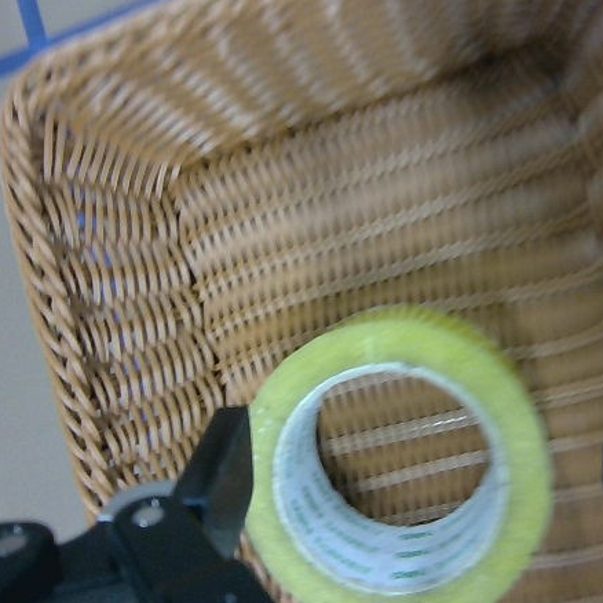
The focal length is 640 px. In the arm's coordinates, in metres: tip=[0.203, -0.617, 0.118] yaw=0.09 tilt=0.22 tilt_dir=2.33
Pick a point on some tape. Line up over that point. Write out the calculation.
Tape: at (325, 551)
Spot straight below the gripper: (443, 379)
Offset right in the image ≈ -0.045 m
Offset up in the image ≈ -0.069 m
Image right, in the arm's axes = (cos(yaw), sin(yaw)) = (cos(0.09), sin(0.09)) = (0.996, 0.090)
Image up, in the arm's axes = (-sin(yaw), cos(yaw)) = (-0.090, 0.996)
Move = offset right × image right + offset up × image up = -0.045 × (0.996, 0.090) + (-0.069) × (-0.090, 0.996) = (-0.039, -0.073) m
Target = tip + move = (0.203, -0.617) + (-0.039, -0.073) = (0.164, -0.690) m
Distance to move = √((-0.039)² + (-0.073)²) = 0.083 m
Lined up to begin with (within 0.02 m)? 0.083 ≥ 0.02, so no
